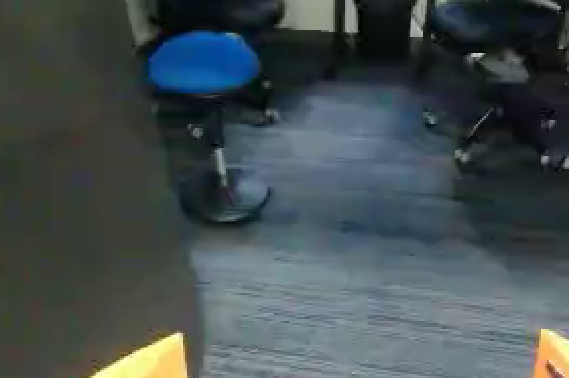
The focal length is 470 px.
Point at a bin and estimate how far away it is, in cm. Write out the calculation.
Location: (382, 2)
Edge pixels: (359, 21), (410, 21)
Size in the image = 410 - 359 = 51 px
Physical size ≈ 30.9 cm
Distance from the camera = focal length × physical size / size in the image = 470 × 30.9 / 51 = 284.8 cm
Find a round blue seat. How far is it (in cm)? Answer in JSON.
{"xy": [199, 62], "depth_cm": 134.0}
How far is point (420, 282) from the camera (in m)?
1.47
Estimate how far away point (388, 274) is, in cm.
149.3
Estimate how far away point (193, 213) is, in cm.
161.9
